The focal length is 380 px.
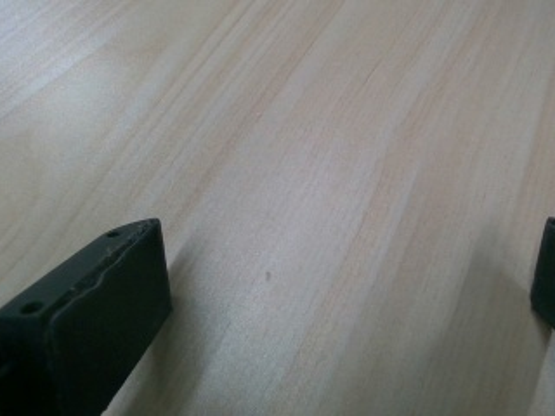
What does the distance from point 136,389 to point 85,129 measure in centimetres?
8.4

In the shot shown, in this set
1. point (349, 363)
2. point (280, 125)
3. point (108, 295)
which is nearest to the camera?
point (108, 295)

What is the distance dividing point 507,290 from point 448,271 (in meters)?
0.016

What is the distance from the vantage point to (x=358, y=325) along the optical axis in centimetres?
9.5

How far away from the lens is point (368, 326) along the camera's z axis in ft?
0.311

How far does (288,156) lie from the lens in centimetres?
11.9

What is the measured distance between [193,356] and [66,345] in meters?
0.040

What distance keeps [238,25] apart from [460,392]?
0.469ft

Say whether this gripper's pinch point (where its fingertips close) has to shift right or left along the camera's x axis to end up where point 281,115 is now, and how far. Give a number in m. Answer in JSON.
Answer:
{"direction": "left", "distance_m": 0.019}

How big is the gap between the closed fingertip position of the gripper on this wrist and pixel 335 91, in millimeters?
51

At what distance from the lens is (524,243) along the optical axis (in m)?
0.100

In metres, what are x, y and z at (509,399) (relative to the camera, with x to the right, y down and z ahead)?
(0.055, 0.046, 0.084)

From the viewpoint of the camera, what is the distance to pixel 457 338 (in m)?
0.091

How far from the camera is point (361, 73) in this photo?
132 millimetres

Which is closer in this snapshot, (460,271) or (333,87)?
(460,271)

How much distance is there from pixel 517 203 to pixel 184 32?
132 mm

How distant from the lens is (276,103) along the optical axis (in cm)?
12.9

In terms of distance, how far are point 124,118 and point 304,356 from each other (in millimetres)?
96

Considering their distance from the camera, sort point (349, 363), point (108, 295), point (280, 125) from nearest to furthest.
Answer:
1. point (108, 295)
2. point (349, 363)
3. point (280, 125)

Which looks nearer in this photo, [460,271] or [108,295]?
[108,295]

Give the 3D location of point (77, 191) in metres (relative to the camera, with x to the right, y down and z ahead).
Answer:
(-0.060, -0.005, 0.120)

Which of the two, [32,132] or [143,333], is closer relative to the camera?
[143,333]

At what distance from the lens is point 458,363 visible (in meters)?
0.089

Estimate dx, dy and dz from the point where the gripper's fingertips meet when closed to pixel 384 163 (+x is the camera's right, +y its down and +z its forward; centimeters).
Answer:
(1.3, -2.1, 0.3)

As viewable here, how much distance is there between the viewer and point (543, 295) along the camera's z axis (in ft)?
0.266

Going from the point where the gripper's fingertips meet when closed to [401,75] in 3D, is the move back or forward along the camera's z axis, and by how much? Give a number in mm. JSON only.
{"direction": "forward", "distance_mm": 18}

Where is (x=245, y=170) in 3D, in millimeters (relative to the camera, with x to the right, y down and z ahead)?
(-10, -12, 118)
